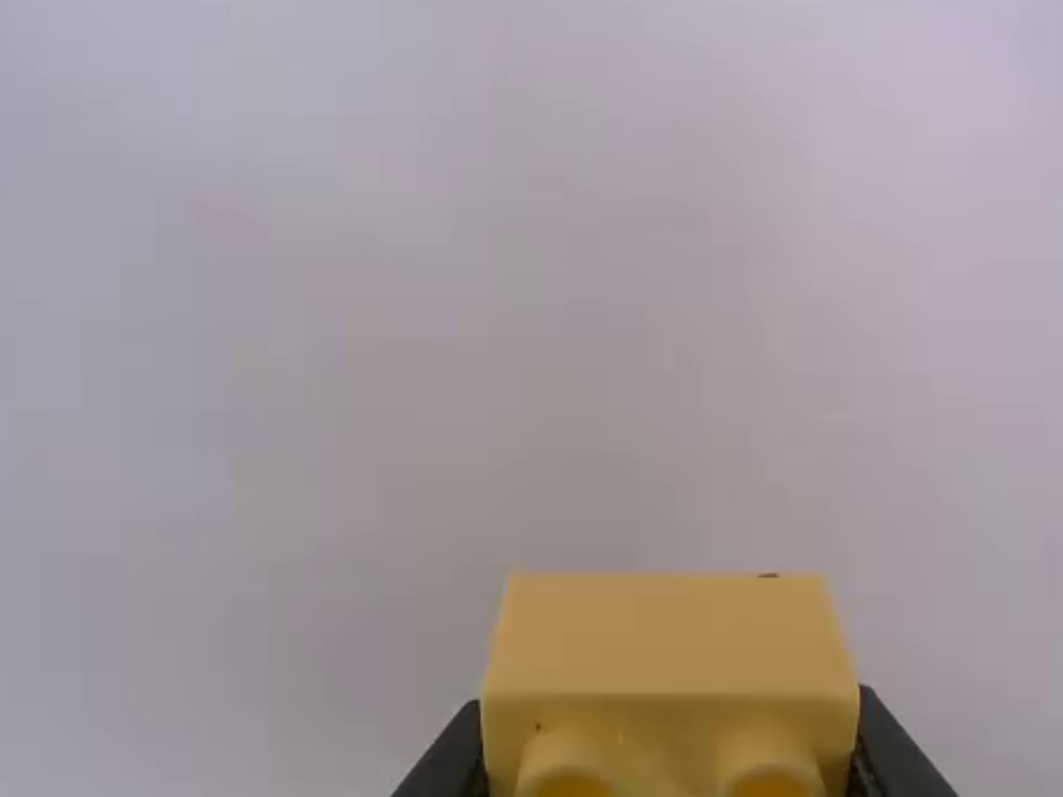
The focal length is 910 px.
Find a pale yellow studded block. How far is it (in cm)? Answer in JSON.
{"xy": [671, 717], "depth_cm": 7.7}
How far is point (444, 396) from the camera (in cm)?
17.4
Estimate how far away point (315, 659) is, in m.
0.193
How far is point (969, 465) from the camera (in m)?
0.170
